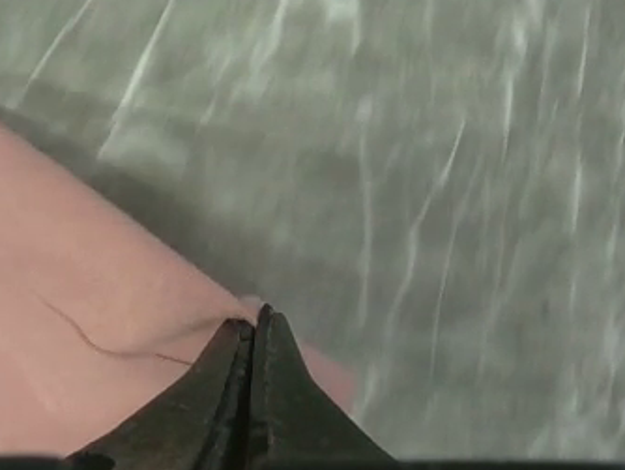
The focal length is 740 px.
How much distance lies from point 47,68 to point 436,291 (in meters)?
0.131

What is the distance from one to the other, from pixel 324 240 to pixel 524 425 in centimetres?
9.8

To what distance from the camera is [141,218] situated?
0.201 m

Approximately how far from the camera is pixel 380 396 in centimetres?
23.1

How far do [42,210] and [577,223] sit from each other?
16.6 centimetres

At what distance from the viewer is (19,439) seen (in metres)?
0.198

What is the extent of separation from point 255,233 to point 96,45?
0.067 metres

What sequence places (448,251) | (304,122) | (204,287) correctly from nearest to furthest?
(204,287) → (304,122) → (448,251)

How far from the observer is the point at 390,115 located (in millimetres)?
218

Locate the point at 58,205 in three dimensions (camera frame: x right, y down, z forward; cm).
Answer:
(-6.4, -0.8, 18.2)

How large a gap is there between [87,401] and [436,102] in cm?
13.2

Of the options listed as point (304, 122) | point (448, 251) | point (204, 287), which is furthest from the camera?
point (448, 251)

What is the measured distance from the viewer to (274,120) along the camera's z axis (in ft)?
0.681

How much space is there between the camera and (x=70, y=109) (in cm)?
19.1

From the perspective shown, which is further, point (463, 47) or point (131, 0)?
point (463, 47)

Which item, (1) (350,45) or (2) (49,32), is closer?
(2) (49,32)

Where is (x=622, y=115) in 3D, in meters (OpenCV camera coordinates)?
(0.100, -0.039, 0.242)

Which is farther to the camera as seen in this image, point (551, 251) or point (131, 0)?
point (551, 251)

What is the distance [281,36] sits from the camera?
0.204m

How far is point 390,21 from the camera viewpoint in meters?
0.213

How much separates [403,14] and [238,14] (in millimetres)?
49

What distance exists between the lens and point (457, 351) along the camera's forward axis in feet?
0.778

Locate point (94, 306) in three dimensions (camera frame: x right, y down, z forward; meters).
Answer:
(-0.056, 0.018, 0.188)
